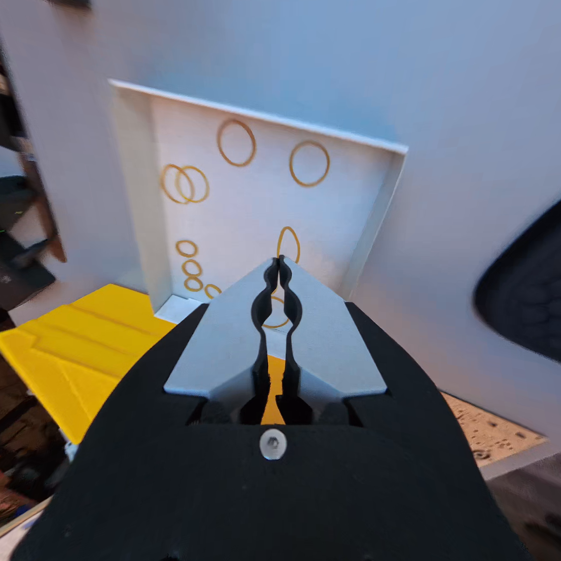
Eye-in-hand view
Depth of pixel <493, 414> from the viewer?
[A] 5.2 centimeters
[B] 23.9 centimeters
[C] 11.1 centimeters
B
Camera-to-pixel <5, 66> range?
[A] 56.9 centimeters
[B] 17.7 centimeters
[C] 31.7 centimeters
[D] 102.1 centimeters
B
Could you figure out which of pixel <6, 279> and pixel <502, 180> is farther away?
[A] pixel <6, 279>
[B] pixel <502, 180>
A
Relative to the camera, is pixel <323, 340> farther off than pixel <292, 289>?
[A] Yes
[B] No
B
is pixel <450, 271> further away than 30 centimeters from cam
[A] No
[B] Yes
A
